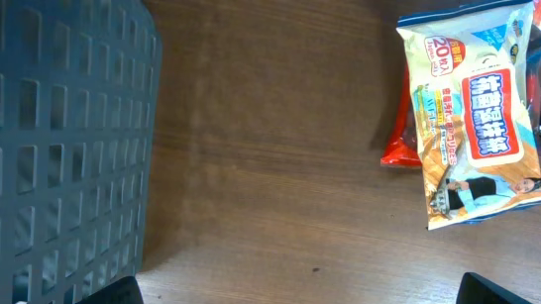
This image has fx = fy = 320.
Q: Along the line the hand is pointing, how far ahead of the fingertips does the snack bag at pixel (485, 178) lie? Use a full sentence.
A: For the fingertips to be even with the snack bag at pixel (485, 178), the arm must advance 20.7 centimetres.
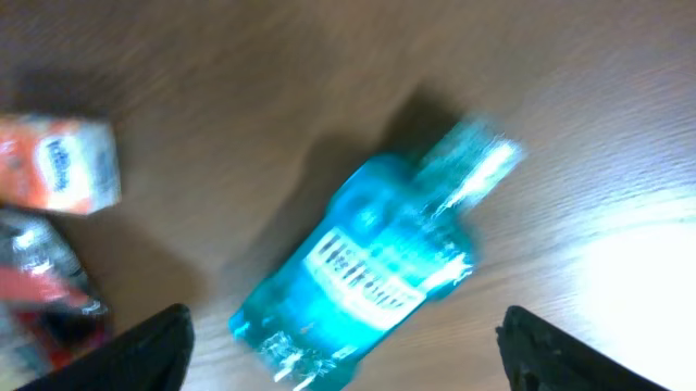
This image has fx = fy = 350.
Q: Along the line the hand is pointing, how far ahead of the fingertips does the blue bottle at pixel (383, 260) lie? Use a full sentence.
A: For the fingertips to be even with the blue bottle at pixel (383, 260), the arm must advance 6.5 centimetres.
